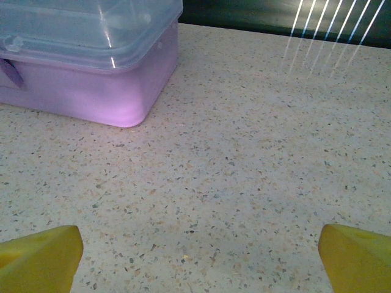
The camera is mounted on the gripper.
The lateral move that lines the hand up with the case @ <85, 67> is 8 cm left.
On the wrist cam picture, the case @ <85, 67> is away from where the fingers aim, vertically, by 5 cm up.
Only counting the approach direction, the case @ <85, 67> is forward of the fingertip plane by 12 cm.
